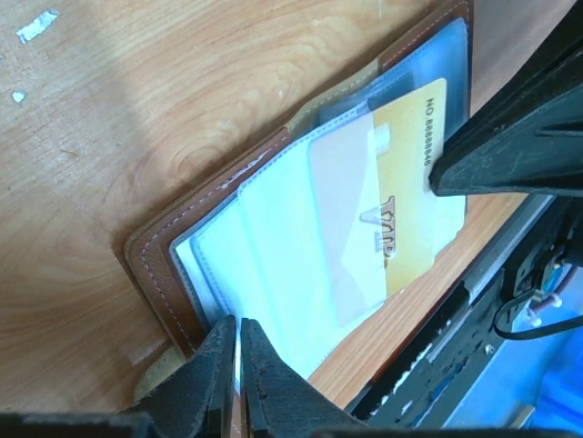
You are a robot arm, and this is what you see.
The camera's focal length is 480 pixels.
Query: In a left-to-right mirrored copy of this picture, which half holds the part of the card holder at pixel column 160, row 278: left or right?
Result: Right
Query: Hooking the card holder at pixel column 160, row 278 and towing it leftward across the picture would take it which way, away from the centre or toward the centre?
Result: Away from the centre
Query: From the wrist camera's view, on which side of the gripper, left or right, could another object sit without sharing the yellow card at pixel column 409, row 119's side?
Result: Left
